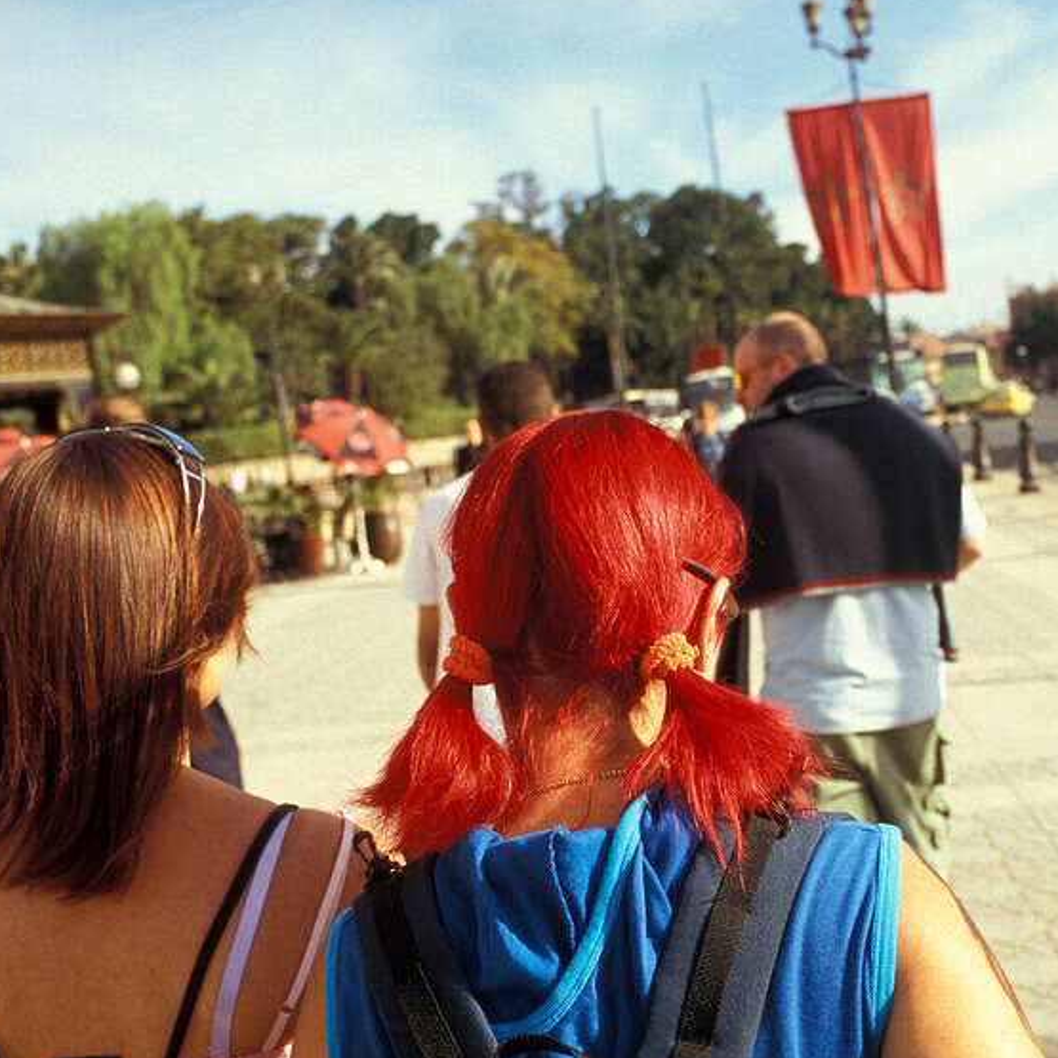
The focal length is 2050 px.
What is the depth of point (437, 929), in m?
1.184
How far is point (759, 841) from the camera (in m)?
1.195
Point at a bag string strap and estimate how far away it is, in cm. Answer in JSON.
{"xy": [170, 1053], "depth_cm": 136.4}
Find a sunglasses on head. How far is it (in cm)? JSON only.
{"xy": [178, 458], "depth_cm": 146.2}
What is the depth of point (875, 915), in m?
1.179
